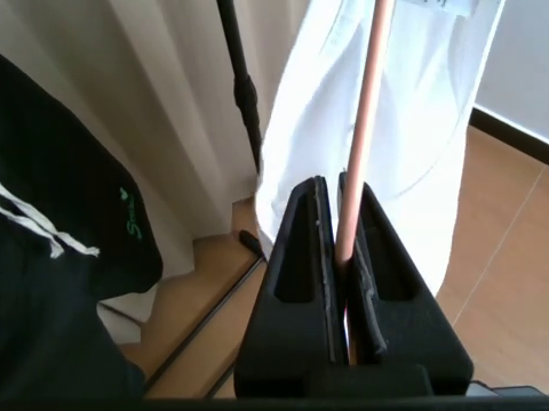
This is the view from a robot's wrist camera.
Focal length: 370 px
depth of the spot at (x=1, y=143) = 36cm
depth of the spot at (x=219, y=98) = 90cm
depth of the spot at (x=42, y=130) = 43cm
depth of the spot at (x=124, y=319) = 108cm
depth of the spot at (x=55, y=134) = 46cm
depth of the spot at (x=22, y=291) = 37cm
